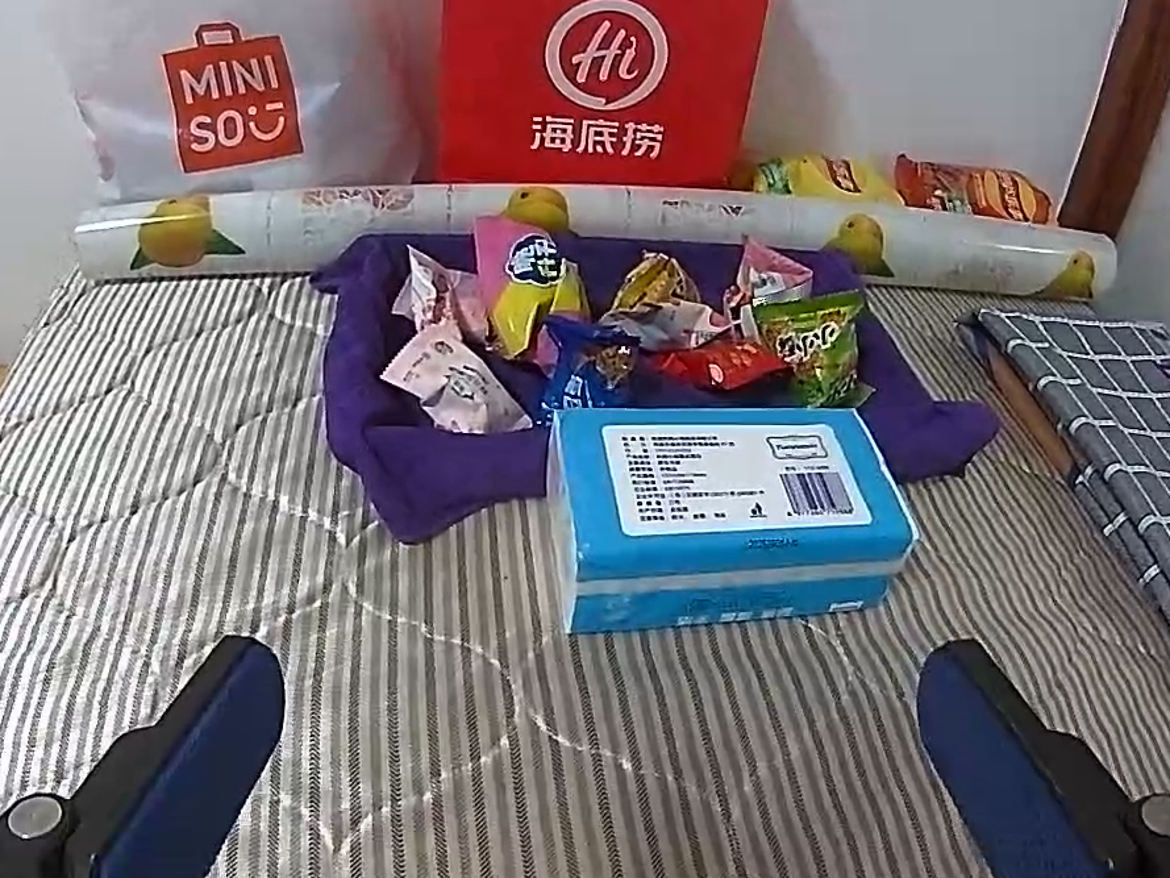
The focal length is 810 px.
the blue tissue pack near <683, 512> physical width:
0.10 metres
the purple cloth near <428, 477> depth estimate:
0.37 metres
